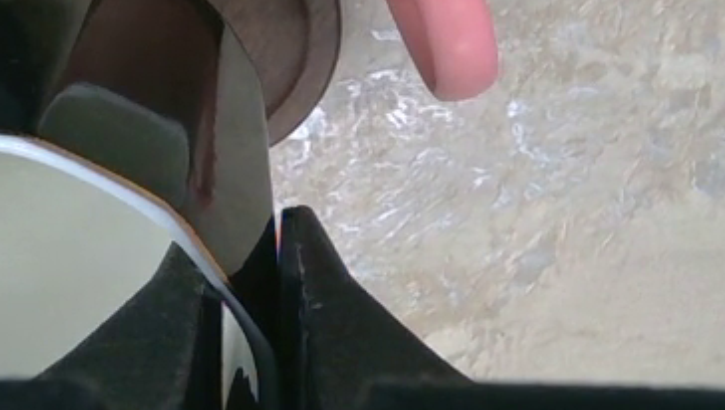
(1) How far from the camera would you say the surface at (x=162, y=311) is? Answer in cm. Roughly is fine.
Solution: 10 centimeters.
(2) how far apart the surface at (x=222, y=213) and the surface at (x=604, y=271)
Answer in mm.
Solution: 230 millimeters.
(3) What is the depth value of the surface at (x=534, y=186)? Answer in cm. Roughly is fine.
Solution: 30 centimeters.
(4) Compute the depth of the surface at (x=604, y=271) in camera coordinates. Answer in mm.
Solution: 321 millimeters.
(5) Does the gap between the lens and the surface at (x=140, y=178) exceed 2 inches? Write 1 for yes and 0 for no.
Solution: 1
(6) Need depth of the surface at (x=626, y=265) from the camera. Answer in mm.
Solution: 321 millimeters.
